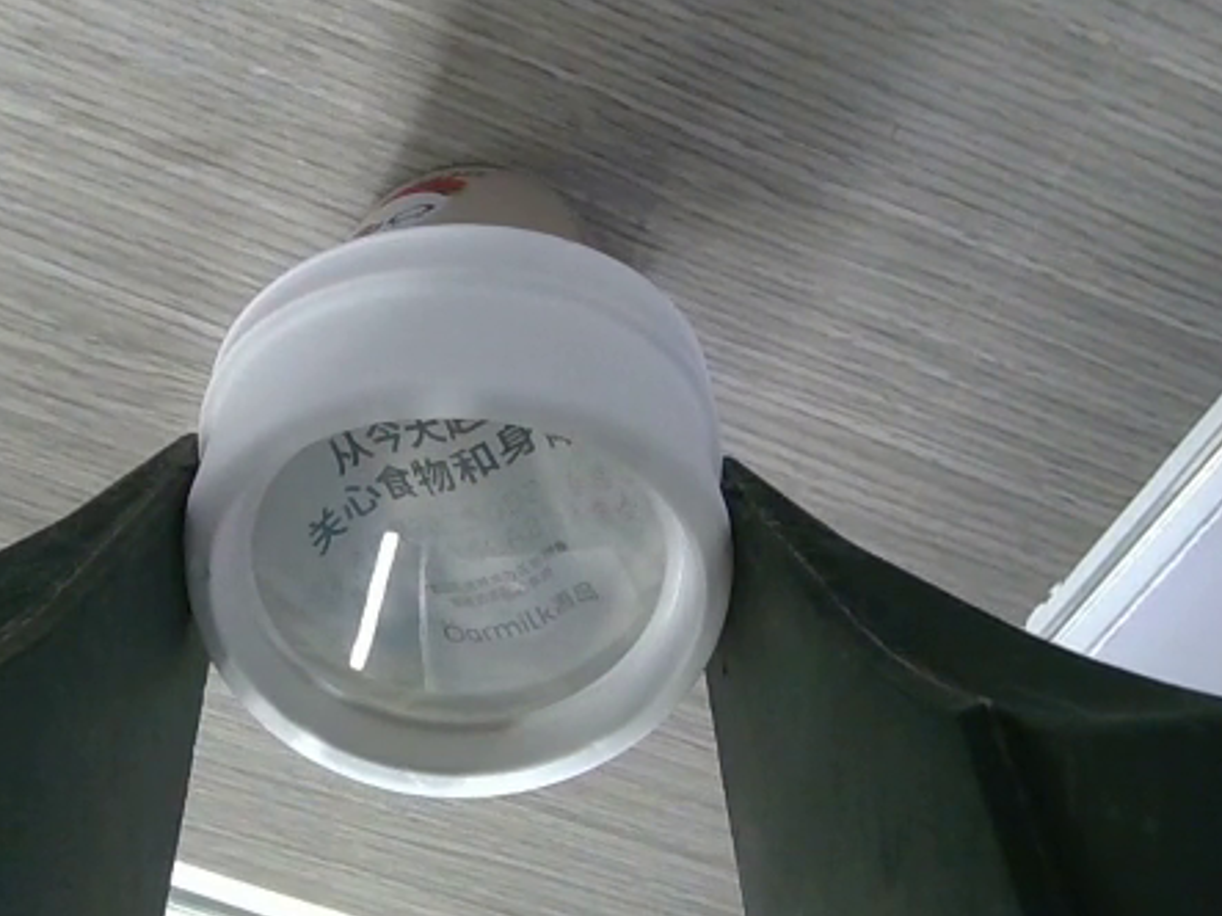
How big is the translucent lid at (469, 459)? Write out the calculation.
Actual span: about 6.9 cm
Edge pixels: (427, 796), (500, 218)
Span in the image = sqrt((500 - 427)^2 + (796 - 218)^2) = 583 px
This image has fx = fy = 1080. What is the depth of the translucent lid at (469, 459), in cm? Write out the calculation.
Depth = focal length * actual span / span in the image = 1080 * 6.9 / 583 = 12.8 cm
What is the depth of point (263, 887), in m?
0.28
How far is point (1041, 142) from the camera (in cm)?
17.5
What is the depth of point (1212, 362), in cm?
19.0
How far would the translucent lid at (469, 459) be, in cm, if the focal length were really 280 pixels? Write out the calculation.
Depth = focal length * actual span / span in the image = 280 * 6.9 / 583 = 3.3 cm
